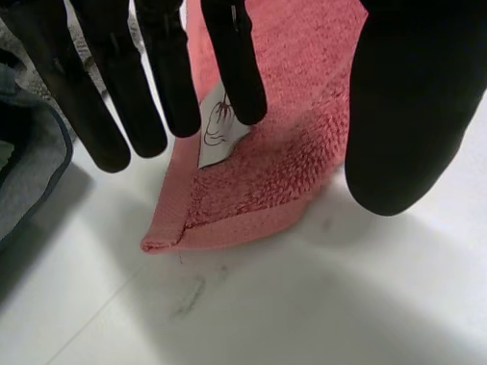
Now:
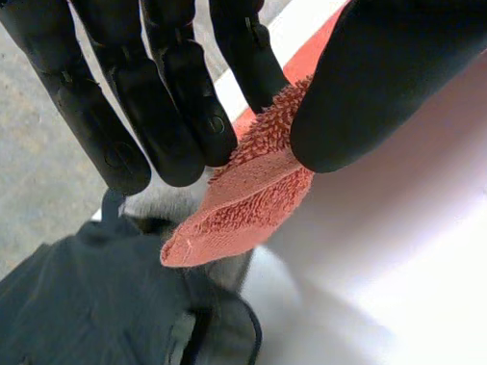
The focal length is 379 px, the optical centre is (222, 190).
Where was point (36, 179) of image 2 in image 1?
out of view
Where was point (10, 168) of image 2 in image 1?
out of view
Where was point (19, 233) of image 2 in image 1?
out of view
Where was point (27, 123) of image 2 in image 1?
out of view
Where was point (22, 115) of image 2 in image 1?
out of view
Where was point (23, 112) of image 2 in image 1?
out of view
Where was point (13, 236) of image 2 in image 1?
out of view
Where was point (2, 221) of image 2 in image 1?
out of view
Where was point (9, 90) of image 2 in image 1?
out of view
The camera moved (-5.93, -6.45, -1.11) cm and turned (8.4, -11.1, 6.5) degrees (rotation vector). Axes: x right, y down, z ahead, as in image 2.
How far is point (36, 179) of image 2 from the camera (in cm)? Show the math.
Match in image 1: out of view, so can't triangulate
Depth by eye ≈ 58.2 cm
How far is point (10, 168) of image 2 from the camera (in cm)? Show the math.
Match in image 1: out of view, so can't triangulate
Depth by eye ≈ 56.2 cm
